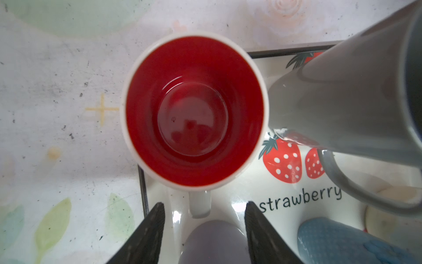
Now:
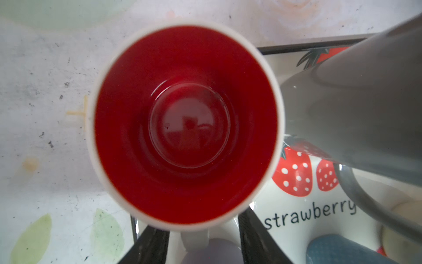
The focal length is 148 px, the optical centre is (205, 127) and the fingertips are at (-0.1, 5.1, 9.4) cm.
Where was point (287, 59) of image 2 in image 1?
[277, 62]
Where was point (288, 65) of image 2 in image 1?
[278, 67]
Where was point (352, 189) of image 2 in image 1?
[332, 171]
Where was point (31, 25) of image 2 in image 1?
[56, 33]
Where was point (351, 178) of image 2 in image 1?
[331, 162]
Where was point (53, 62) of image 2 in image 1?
[74, 64]
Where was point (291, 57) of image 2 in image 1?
[281, 60]
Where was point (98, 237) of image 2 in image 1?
[112, 218]
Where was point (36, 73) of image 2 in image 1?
[60, 74]
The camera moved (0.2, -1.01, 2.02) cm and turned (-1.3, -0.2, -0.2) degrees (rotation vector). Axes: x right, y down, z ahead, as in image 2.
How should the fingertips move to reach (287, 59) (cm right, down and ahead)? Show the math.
In image 1: (277, 62)
Lens distortion: small
Corrected for the turn = (277, 62) rotated by (1.3, 0.2, 0.2) degrees = (279, 58)
Parallax in x = 279 - 287 = -8 px, too small to triangulate
Depth ≈ 14.6 cm
Right of the camera ≈ 8.1 cm
Down from the camera ≈ -6.2 cm
From the fingertips = (right, down, depth) - fingertips = (8.1, -6.2, 14.6) - (-0.1, 5.1, 9.4) = (8.2, -11.3, 5.2) cm
Between the fingers? no
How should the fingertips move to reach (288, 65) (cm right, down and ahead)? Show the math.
In image 1: (278, 67)
Lens distortion: small
Corrected for the turn = (278, 67) rotated by (1.3, 0.2, 0.2) degrees = (280, 63)
Parallax in x = 280 - 288 = -8 px, too small to triangulate
Depth ≈ 14.9 cm
Right of the camera ≈ 8.3 cm
Down from the camera ≈ -5.8 cm
From the fingertips = (right, down, depth) - fingertips = (8.3, -5.8, 14.9) - (-0.1, 5.1, 9.4) = (8.4, -10.9, 5.5) cm
Between the fingers? no
